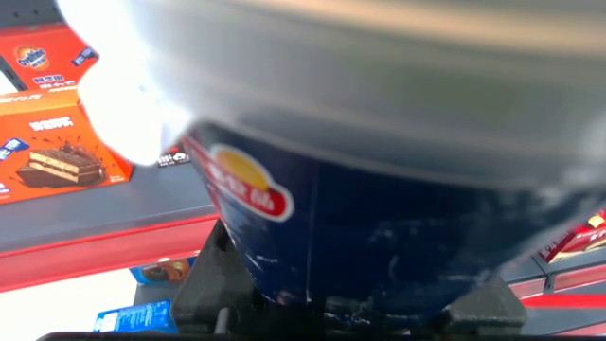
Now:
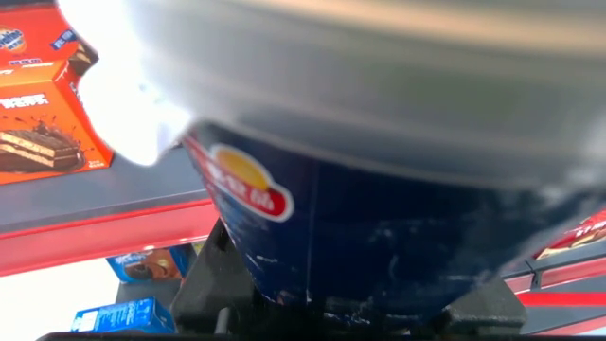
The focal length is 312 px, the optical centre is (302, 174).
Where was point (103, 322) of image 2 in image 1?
[123, 323]
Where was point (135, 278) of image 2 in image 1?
[152, 279]
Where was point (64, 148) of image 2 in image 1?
[88, 165]
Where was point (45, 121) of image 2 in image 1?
[71, 141]
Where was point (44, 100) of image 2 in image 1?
[70, 123]
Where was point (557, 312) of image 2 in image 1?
[571, 314]
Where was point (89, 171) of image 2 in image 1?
[110, 186]
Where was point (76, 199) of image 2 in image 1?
[99, 213]
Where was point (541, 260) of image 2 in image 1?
[553, 264]
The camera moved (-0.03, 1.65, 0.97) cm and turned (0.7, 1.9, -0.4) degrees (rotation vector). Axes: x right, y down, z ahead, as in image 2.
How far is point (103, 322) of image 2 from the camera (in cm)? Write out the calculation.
In image 1: (123, 323)
Lens distortion: small
Corrected for the turn = (123, 323) rotated by (-0.7, -1.9, 0.4) degrees = (107, 329)
Disparity in y = 329 − 322 = 7 px, too small to triangulate
Depth by eye ≈ 48.4 cm
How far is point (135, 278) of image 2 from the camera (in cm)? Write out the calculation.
In image 1: (152, 279)
Lens distortion: small
Corrected for the turn = (152, 279) rotated by (-0.7, -1.9, 0.4) degrees = (138, 284)
Disparity in y = 284 − 278 = 6 px, too small to triangulate
Depth by eye ≈ 59.1 cm
